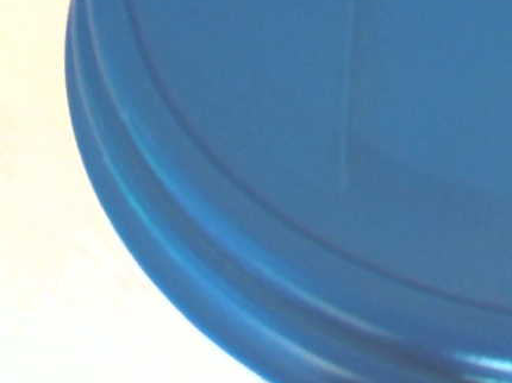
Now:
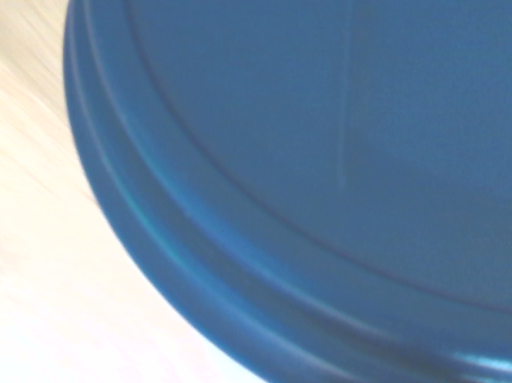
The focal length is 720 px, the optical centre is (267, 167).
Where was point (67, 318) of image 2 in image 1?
[144, 294]
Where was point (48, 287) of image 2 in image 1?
[127, 260]
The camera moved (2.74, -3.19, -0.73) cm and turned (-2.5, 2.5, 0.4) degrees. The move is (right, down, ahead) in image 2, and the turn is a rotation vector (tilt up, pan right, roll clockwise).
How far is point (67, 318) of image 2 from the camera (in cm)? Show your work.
In image 1: (144, 294)
Lens distortion: small
With the camera's turn undone = (144, 294) rotated by (2.5, -2.5, -0.4) degrees = (113, 264)
Shift in y = 264 - 318 = -54 px
Pixels from centre = 264 - 167 = 97 px
Depth = (focal length * move down - pixels from centre * move ahead) / shift = (720 * (-3.19) - 97 * (-0.73)) / (-54) = (-2296.8 - (-70.81)) / (-54) = -2225.99 / (-54) = 41.2 cm
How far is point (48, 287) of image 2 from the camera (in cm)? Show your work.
In image 1: (127, 260)
Lens distortion: small
With the camera's turn undone = (127, 260) rotated by (2.5, -2.5, -0.4) degrees = (95, 230)
Shift in y = 230 - 287 = -57 px
Pixels from centre = 230 - 167 = 63 px
Depth = (focal length * move down - pixels from centre * move ahead) / shift = (720 * (-3.19) - 63 * (-0.73)) / (-57) = (-2296.8 - (-45.99)) / (-57) = -2250.81 / (-57) = 39.5 cm
